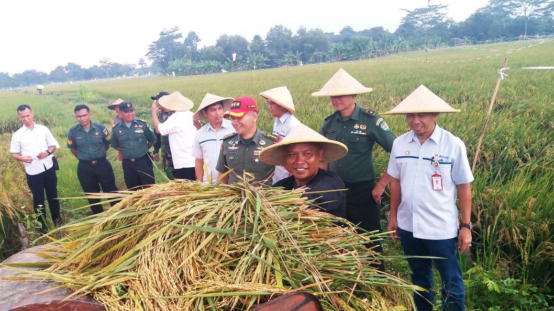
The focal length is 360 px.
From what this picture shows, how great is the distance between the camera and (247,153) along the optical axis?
3.09 m

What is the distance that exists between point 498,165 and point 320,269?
4.04 metres

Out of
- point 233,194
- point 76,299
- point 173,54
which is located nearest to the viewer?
point 76,299

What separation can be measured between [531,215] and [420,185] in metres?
1.27

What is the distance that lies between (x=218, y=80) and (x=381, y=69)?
37.5 ft

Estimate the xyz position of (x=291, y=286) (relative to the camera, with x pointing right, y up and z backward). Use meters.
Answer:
(0.05, -0.46, -1.28)

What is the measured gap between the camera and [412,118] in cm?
248

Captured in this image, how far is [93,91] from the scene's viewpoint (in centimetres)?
3443

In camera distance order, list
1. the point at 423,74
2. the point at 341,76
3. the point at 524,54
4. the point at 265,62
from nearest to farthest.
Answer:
the point at 341,76
the point at 423,74
the point at 524,54
the point at 265,62

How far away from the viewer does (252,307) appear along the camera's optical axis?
3.84 feet

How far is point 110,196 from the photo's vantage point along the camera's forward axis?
165 centimetres

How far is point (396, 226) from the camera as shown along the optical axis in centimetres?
289

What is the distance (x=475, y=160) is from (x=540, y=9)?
43412 millimetres

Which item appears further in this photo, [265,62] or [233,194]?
[265,62]

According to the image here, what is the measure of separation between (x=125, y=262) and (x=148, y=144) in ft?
15.1

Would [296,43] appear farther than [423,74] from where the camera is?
Yes

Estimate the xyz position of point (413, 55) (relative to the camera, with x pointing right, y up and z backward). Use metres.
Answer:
(12.92, 9.50, -34.53)

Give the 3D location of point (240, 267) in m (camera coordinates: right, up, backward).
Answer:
(-0.13, -0.40, -1.28)

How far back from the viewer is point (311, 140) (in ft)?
6.99

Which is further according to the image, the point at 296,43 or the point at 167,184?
the point at 296,43

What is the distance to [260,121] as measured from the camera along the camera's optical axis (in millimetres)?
8285

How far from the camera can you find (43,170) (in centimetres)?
519

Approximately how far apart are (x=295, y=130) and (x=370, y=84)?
11.5 m
